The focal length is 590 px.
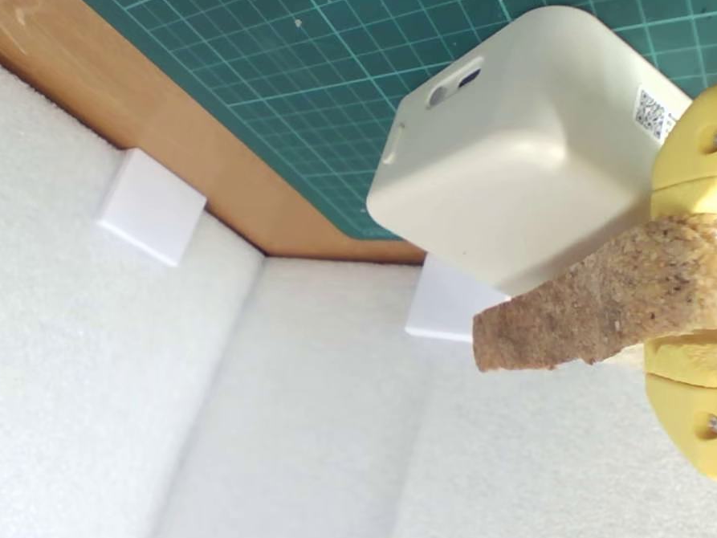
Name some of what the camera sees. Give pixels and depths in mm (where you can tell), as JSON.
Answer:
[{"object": "box", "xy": [515, 146], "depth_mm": 208}, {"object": "bread", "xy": [644, 293]}]

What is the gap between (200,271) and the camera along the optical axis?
52.0 cm

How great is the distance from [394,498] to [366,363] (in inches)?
4.01

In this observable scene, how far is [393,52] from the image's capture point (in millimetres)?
268

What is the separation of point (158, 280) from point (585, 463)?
1.127 ft

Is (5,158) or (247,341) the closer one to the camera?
(5,158)

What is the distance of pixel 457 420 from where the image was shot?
39.7cm

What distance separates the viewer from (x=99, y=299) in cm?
45.0

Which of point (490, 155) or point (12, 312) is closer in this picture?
point (490, 155)

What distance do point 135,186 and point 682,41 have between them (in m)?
0.374

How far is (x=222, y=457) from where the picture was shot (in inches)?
19.48

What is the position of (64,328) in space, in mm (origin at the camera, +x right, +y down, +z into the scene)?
(-216, 43, 430)

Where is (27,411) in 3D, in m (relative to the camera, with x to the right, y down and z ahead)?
(-0.233, 0.101, 0.411)

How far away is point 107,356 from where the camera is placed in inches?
17.98

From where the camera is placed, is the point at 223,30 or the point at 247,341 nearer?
the point at 223,30

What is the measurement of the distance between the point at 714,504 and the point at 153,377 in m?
0.395

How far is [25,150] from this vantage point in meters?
0.405

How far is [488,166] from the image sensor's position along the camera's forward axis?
21.9 cm
